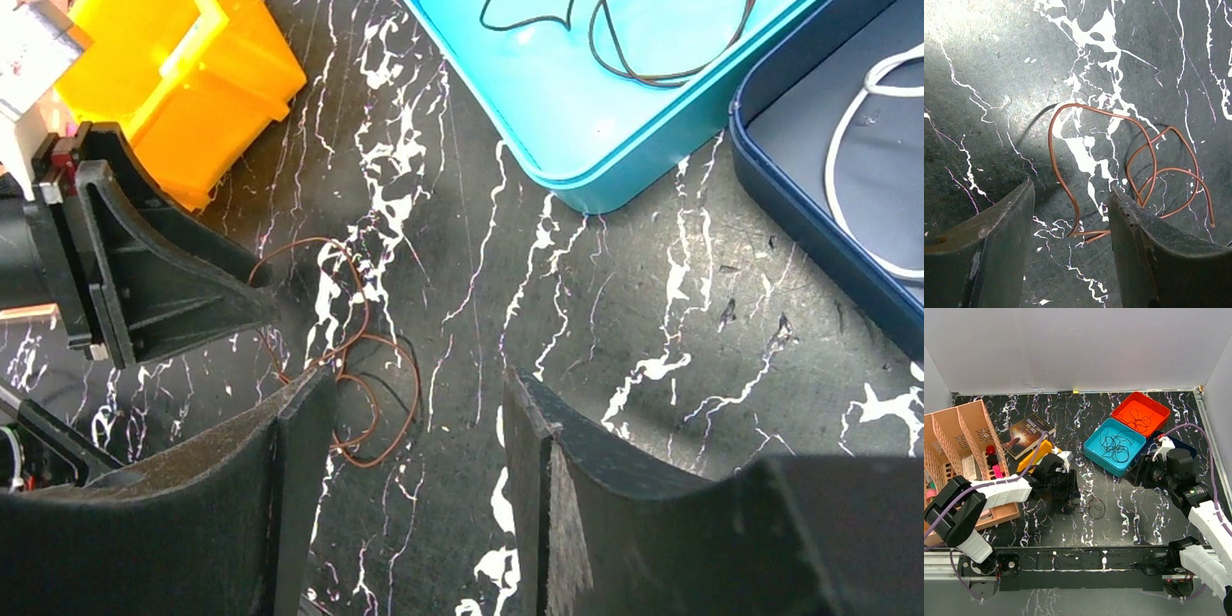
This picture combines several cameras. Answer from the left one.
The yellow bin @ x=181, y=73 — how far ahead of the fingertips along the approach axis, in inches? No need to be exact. About 8 in, forward only.
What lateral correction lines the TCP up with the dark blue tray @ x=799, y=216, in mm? About 127 mm to the right.
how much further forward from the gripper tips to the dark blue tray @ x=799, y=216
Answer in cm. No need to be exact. 6 cm ahead.
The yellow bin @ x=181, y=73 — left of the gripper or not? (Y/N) Y.
